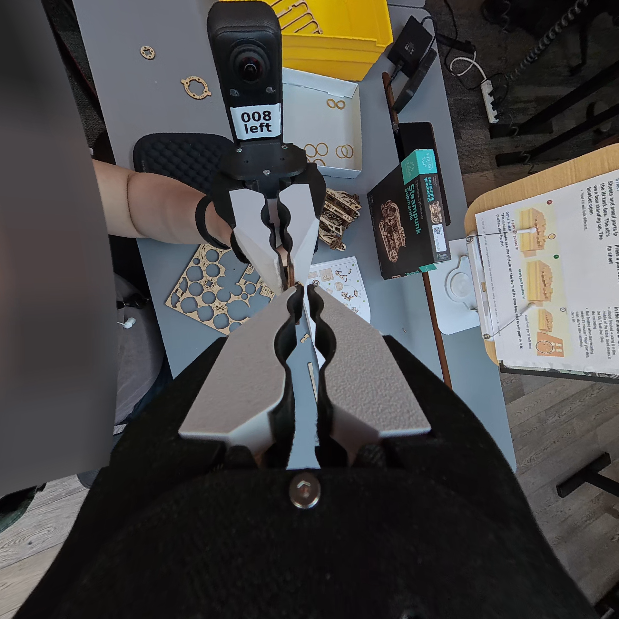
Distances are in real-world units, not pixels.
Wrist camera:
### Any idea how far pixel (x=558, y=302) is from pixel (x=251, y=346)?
0.540 metres

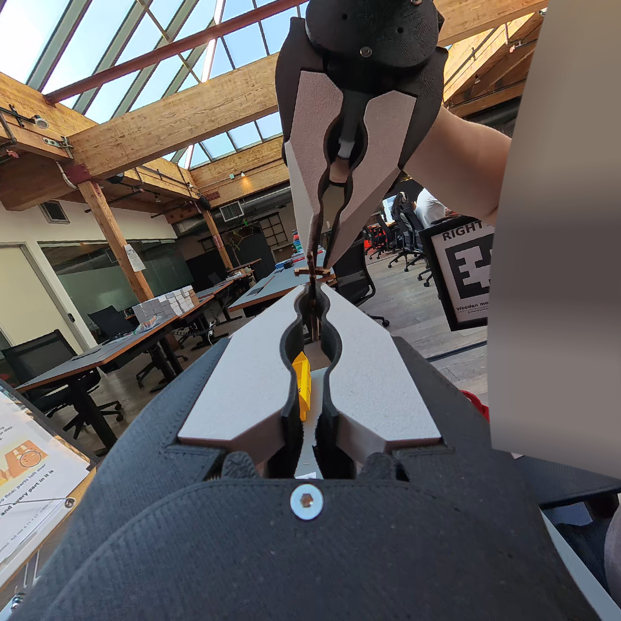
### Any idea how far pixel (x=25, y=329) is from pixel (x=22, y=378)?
1.901 metres

